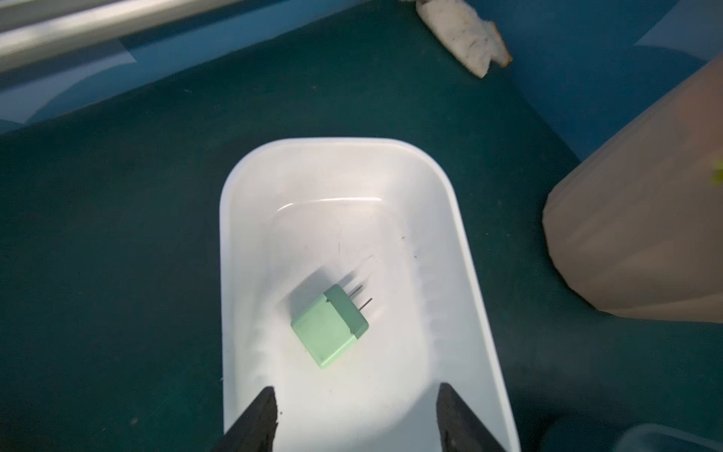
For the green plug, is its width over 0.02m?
Yes

